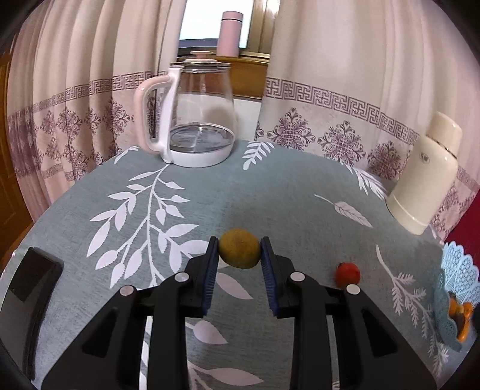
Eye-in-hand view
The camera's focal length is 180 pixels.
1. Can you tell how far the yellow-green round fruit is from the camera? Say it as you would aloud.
Eleven centimetres.
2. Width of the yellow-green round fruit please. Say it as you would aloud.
Three centimetres.
